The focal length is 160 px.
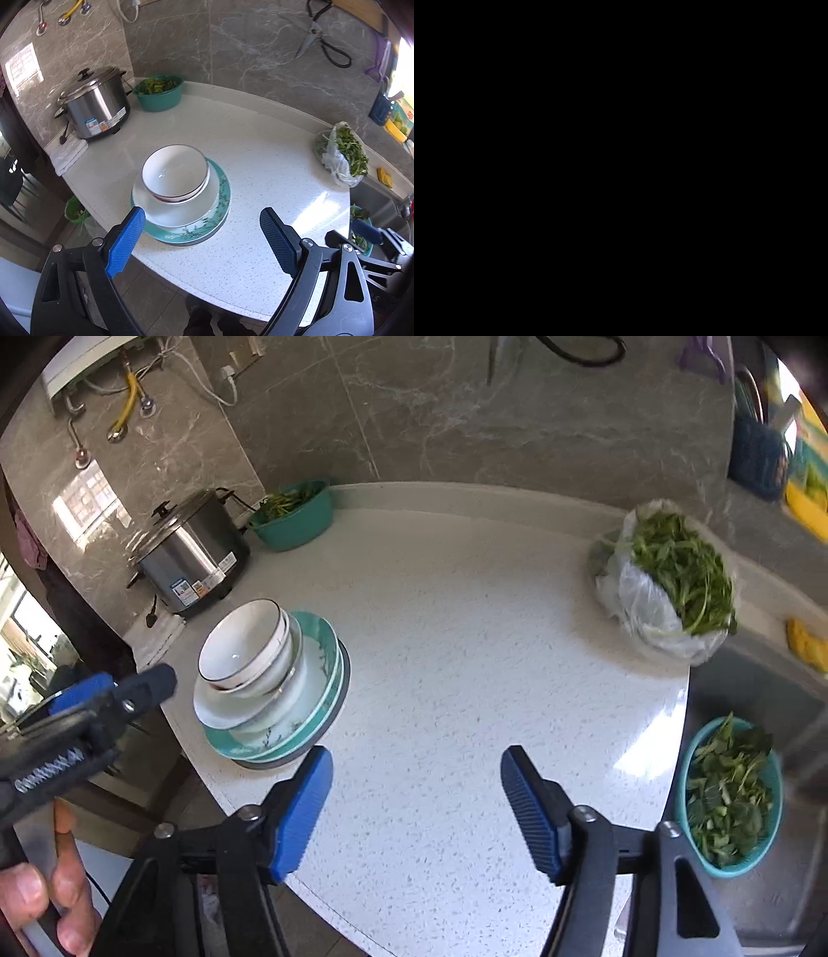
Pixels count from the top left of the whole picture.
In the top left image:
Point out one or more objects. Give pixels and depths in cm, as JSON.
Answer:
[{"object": "stacked dishes", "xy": [181, 191], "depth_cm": 26.9}, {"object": "counter", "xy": [271, 165], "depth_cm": 40.1}]

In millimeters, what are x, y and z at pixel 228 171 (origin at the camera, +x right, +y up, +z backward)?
(57, 0, -394)

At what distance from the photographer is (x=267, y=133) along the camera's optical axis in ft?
1.548

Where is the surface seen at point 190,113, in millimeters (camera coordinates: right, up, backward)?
(-59, 209, -542)

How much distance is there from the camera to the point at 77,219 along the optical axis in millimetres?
986

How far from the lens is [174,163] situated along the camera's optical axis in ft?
1.028

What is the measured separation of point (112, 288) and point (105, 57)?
0.846 meters

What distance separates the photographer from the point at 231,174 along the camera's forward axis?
38.9cm

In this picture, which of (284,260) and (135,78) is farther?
(135,78)

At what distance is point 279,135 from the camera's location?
0.466 m

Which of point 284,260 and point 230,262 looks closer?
point 284,260

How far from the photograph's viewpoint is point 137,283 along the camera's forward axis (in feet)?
3.093

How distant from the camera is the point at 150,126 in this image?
513mm

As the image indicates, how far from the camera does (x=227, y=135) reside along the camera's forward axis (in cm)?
47.0

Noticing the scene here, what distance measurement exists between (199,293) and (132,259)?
3.678ft

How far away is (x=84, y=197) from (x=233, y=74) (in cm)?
62.6

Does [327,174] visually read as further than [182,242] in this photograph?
Yes

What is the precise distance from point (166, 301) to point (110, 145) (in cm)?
113.8
